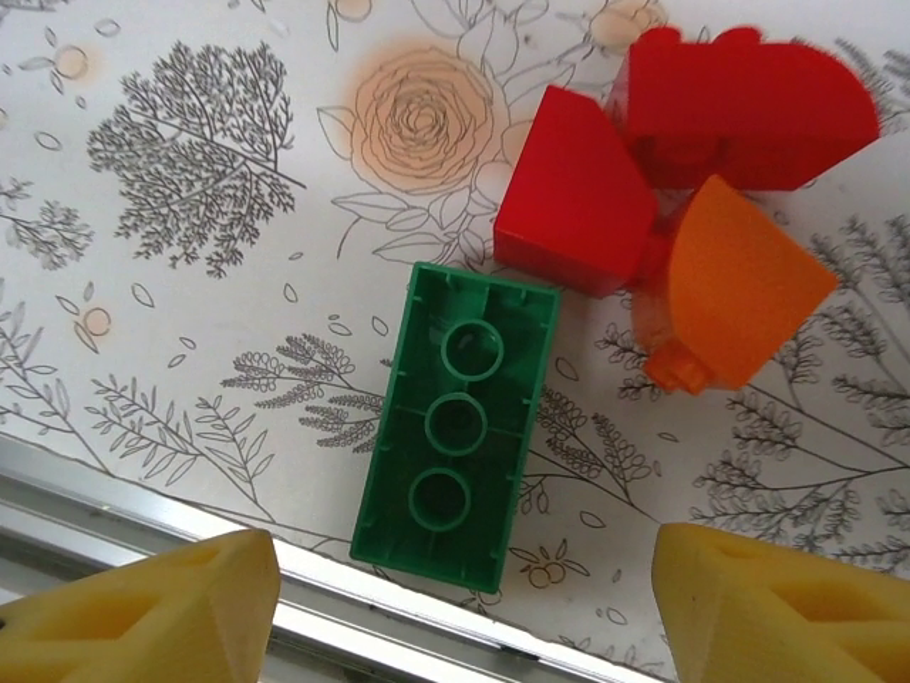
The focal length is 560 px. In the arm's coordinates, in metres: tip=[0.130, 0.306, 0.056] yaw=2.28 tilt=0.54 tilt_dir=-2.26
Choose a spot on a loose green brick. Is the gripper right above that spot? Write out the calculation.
Loose green brick: at (455, 421)
Going straight down, the gripper lands at: (476, 518)
Error right in the picture ~ -0.004 m
Error up in the picture ~ 0.021 m
Picture right, in the arm's axes = (cos(yaw), sin(yaw)) = (cos(2.28), sin(2.28)) = (-0.651, 0.759)
Picture up, in the arm's axes = (-sin(yaw), cos(yaw)) = (-0.759, -0.651)
Move = error right * picture right + error up * picture up = -0.004 * (-0.651, 0.759) + 0.021 * (-0.759, -0.651) = (-0.013, -0.017) m
Target = tip + move = (0.130, 0.306) + (-0.013, -0.017) = (0.117, 0.289) m
Distance to move = sqrt((-0.013)**2 + (-0.017)**2) = 0.021 m
Lined up (within 0.02 m)? 0.021 >= 0.02, so no
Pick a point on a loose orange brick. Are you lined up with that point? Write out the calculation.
Loose orange brick: at (725, 285)
Going straight down, the gripper lands at: (476, 518)
Error right in the picture ~ 0.049 m
Error up in the picture ~ 0.046 m
Picture right, in the arm's axes = (cos(yaw), sin(yaw)) = (cos(2.28), sin(2.28)) = (-0.651, 0.759)
Picture up, in the arm's axes = (-sin(yaw), cos(yaw)) = (-0.759, -0.651)
Move = error right * picture right + error up * picture up = 0.049 * (-0.651, 0.759) + 0.046 * (-0.759, -0.651) = (-0.067, 0.007) m
Target = tip + move = (0.130, 0.306) + (-0.067, 0.007) = (0.063, 0.313) m
Distance to move = sqrt((-0.067)**2 + 0.007**2) = 0.067 m
Lined up (within 0.02 m)? 0.067 >= 0.02, so no
